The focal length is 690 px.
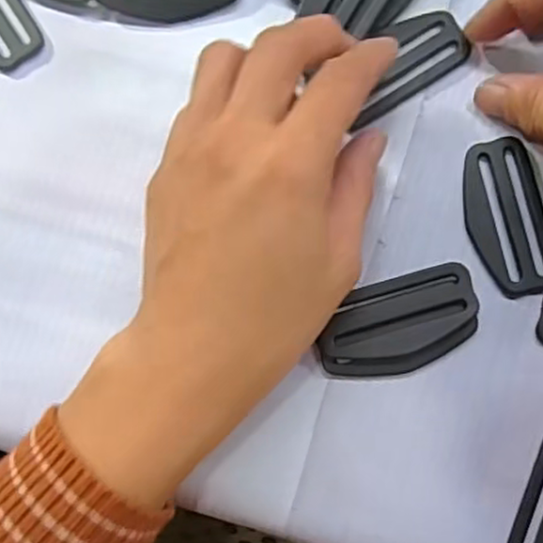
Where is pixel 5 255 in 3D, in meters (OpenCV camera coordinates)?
(-0.107, -0.005, 0.280)

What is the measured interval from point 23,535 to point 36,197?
0.138 m

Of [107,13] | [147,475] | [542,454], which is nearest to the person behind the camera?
[147,475]

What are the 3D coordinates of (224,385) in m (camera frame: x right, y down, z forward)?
(-0.014, 0.035, 0.205)

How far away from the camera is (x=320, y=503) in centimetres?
24.5

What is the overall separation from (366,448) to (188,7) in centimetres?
19.2

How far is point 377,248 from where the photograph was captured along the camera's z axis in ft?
0.874

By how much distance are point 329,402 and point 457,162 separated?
10.4 centimetres

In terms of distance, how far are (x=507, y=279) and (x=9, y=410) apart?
0.651 ft

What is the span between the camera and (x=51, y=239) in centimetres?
28.1

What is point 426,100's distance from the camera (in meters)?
0.277

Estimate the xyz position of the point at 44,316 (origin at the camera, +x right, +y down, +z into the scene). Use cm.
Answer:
(-9.0, 1.9, 27.4)

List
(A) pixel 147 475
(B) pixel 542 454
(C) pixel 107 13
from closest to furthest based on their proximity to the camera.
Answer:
(A) pixel 147 475 → (B) pixel 542 454 → (C) pixel 107 13

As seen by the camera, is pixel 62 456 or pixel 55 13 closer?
pixel 62 456

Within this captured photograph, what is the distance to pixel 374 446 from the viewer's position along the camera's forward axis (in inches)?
9.72

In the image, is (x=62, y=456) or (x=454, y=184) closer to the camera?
(x=62, y=456)

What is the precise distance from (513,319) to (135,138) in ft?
0.541

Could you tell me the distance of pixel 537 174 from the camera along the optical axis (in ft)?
0.873

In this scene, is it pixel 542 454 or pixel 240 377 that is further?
pixel 542 454

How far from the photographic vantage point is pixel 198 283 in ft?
0.684

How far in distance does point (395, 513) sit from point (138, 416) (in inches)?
4.05

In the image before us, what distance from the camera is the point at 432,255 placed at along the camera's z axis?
0.263 metres

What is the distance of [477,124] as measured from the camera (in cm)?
27.3
